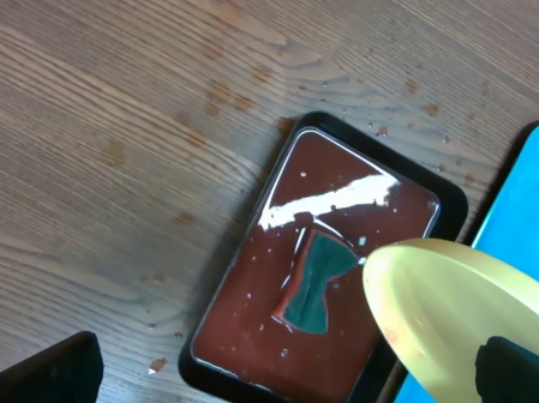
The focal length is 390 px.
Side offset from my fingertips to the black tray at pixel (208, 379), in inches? Maybe 3.1 inches left.
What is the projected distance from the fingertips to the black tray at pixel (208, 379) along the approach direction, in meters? Something like 0.191 meters.
